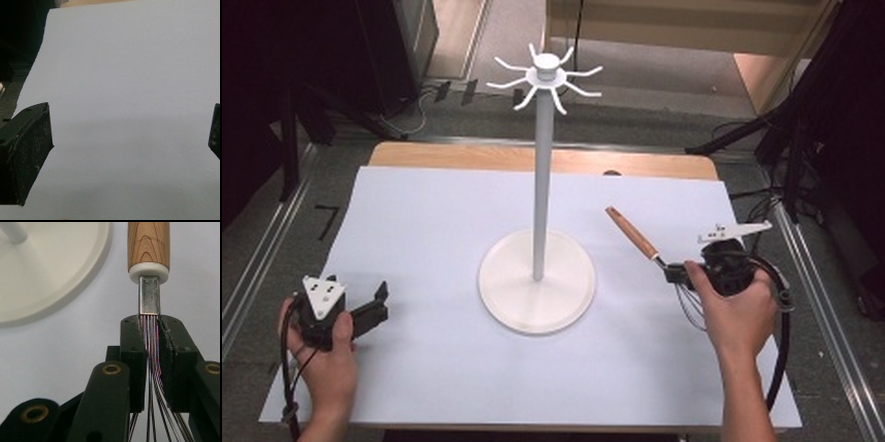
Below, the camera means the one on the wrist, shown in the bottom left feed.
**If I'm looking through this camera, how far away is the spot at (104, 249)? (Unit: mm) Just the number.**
234

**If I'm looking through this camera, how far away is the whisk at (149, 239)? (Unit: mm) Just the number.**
104

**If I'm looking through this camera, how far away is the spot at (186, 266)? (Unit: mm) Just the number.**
209

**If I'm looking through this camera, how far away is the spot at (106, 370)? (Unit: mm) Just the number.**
73

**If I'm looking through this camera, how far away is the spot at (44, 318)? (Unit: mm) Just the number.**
231

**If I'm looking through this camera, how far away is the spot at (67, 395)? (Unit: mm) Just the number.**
195

